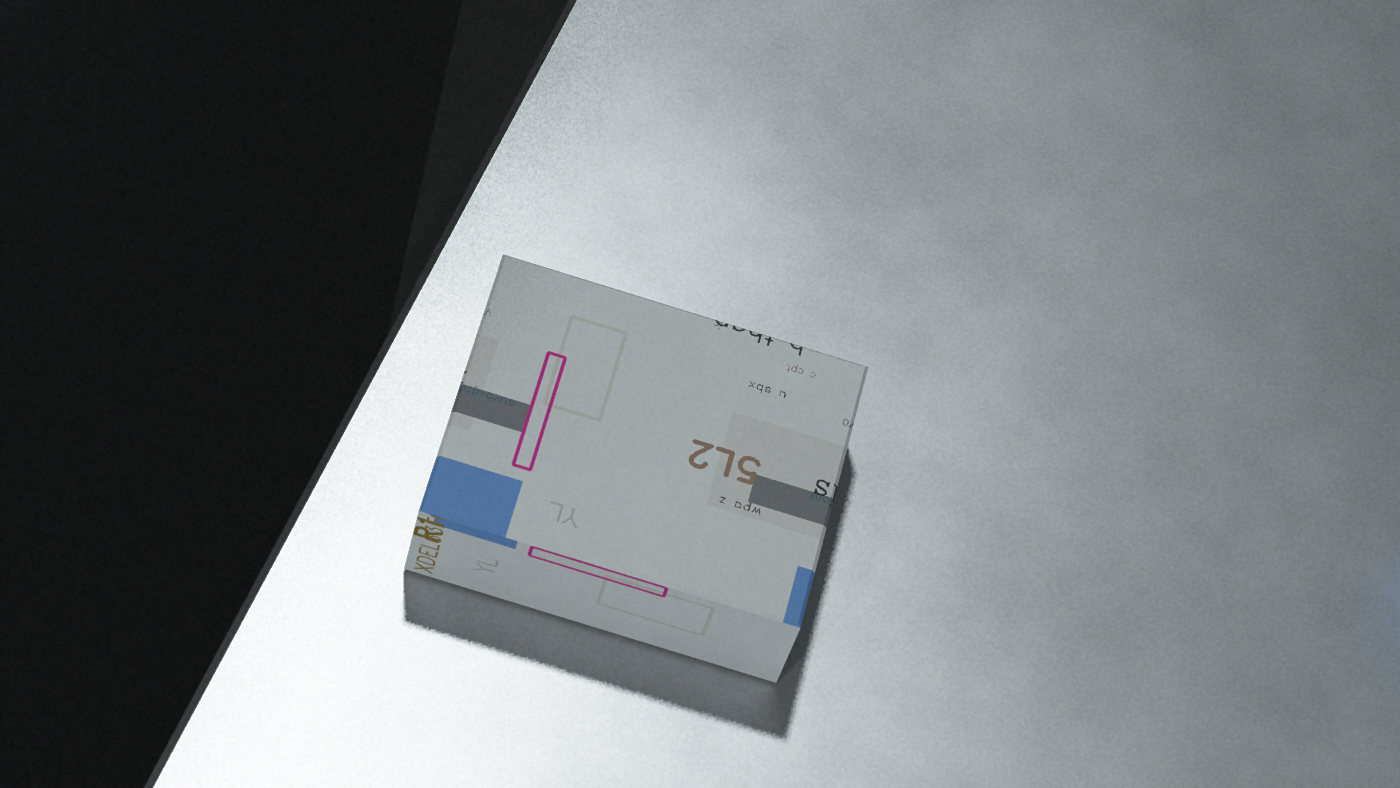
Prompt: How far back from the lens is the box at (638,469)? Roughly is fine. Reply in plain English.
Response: The distance between the lens and the box at (638,469) is 84 centimeters.

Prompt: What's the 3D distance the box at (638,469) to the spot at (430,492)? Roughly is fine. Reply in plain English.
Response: The real-world distance between the box at (638,469) and the spot at (430,492) is approximately 4 centimeters.

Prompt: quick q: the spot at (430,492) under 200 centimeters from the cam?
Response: Yes.

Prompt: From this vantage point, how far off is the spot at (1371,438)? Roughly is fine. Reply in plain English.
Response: From where the picture was taken, the spot at (1371,438) is about 91 centimeters away.

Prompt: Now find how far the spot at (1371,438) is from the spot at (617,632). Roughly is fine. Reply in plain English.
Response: The spot at (617,632) and the spot at (1371,438) sit about 19 centimeters from each other.

